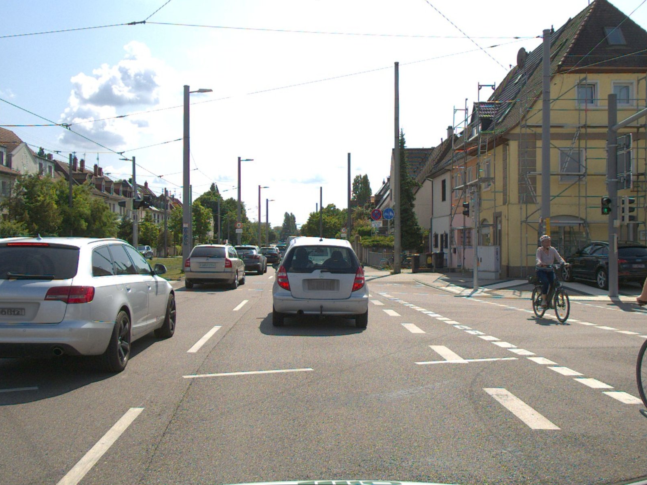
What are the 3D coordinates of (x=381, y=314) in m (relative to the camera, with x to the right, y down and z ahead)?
(1.23, 1.46, 13.94)

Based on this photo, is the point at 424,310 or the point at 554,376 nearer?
the point at 554,376

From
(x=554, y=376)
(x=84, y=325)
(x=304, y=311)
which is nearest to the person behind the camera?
(x=84, y=325)

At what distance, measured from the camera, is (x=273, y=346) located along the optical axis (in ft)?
29.9

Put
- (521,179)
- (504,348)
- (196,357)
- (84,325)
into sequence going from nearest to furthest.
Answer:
(84,325) < (196,357) < (504,348) < (521,179)

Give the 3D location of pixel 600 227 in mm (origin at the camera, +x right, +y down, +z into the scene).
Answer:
(12356, -644, 29317)

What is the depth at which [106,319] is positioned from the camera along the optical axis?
22.1 feet

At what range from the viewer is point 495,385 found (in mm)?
6933

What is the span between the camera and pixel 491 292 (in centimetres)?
2281

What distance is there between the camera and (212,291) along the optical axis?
20105mm

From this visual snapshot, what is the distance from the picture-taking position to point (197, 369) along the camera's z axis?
24.5ft

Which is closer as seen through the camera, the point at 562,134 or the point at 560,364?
the point at 560,364

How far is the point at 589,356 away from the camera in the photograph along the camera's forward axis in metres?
8.83

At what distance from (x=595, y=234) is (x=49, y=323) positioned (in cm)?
2763

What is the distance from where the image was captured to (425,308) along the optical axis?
15389 millimetres

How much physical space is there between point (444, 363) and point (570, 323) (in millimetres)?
5698

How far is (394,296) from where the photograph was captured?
19.8 meters

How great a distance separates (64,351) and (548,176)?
1050 inches

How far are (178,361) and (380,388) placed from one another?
8.48 ft

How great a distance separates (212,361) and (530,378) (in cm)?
371

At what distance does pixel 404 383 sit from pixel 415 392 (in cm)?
40

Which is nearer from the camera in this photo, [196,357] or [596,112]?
[196,357]

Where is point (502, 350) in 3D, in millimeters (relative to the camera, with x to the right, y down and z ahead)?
(2526, 1450, 9241)
